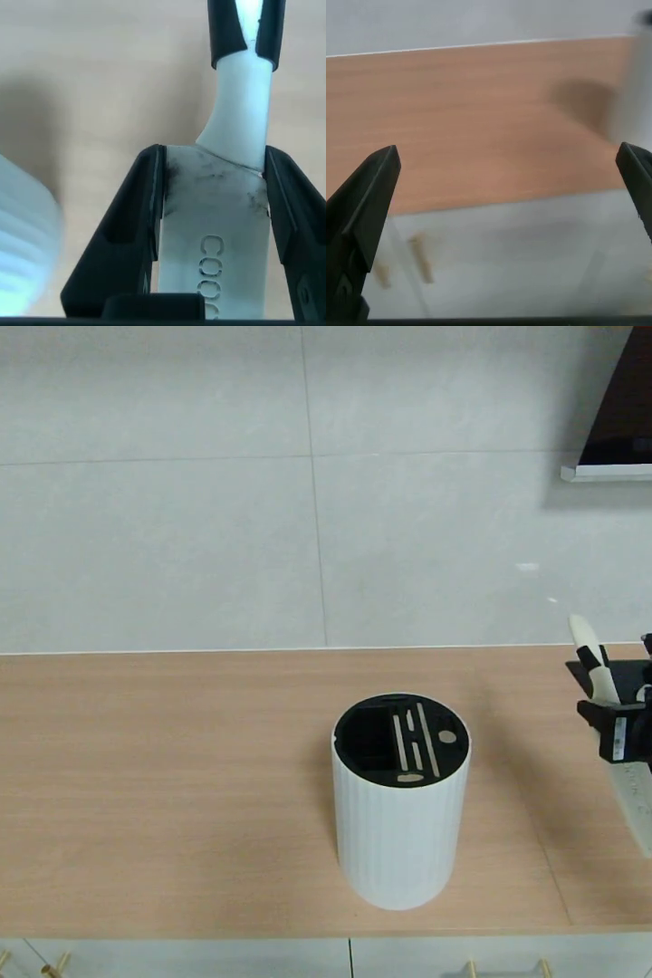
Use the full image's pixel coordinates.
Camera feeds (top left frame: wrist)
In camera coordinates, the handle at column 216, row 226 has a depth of 125 mm.
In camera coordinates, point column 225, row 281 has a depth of 124 mm.
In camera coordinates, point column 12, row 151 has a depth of 417 mm.
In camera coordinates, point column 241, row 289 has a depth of 123 mm.
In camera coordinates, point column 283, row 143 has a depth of 373 mm.
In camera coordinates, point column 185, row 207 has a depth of 127 mm.
